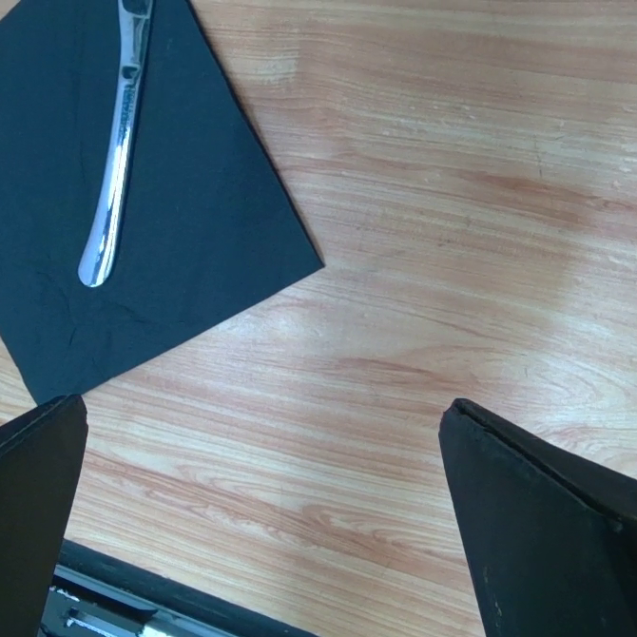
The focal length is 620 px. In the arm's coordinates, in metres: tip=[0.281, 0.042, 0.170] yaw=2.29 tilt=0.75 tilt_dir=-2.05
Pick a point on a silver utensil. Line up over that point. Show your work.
Silver utensil: at (94, 269)
Going straight down, the gripper lands at: (369, 315)
Gap right in the picture ≈ -0.153 m
Gap up in the picture ≈ 0.020 m
Picture right, in the arm's axes = (cos(yaw), sin(yaw)) = (cos(2.29), sin(2.29)) = (-0.659, 0.752)
Picture up, in the arm's axes = (-sin(yaw), cos(yaw)) = (-0.752, -0.659)
Move = gap right * picture right + gap up * picture up = -0.153 * (-0.659, 0.752) + 0.020 * (-0.752, -0.659) = (0.086, -0.128) m
Target = tip + move = (0.281, 0.042) + (0.086, -0.128) = (0.367, -0.086) m
Length of the move = sqrt(0.086^2 + (-0.128)^2) = 0.154 m
Lined up before the move (within 0.02 m)? 0.154 >= 0.02, so no
